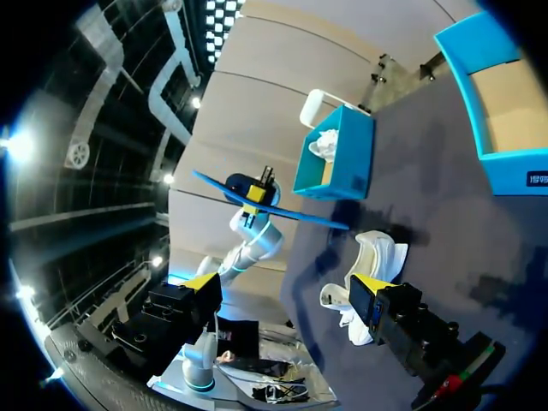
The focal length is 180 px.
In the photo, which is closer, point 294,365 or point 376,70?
point 294,365

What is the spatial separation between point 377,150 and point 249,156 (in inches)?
62.67

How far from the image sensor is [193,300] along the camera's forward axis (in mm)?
73

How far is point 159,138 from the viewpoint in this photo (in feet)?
13.713

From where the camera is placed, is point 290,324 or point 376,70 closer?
point 376,70

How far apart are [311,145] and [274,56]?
1.584 m

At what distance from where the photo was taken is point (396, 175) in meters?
0.420

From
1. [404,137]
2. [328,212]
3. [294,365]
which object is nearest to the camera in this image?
[404,137]

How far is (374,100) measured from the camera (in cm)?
170.9

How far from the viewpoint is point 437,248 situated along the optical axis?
263 mm

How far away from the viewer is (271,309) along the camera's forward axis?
223.7cm

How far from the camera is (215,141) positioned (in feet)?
5.851

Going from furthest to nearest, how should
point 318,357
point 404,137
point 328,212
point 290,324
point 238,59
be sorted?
1. point 290,324
2. point 238,59
3. point 328,212
4. point 318,357
5. point 404,137

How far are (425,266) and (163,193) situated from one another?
6.435 meters

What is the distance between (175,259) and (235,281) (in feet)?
2.691

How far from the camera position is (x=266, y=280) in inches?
87.06

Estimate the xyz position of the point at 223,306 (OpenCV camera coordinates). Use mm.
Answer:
(-806, 1249, 2000)

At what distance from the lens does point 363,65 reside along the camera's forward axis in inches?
60.90

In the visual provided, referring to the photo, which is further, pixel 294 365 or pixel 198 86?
pixel 198 86

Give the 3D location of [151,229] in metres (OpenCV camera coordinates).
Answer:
(-4.562, 0.659, 4.877)

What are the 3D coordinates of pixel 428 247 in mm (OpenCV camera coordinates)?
(298, 78, 285)

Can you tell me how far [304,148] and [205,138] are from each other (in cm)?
142.2

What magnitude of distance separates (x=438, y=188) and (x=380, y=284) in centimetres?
35.3
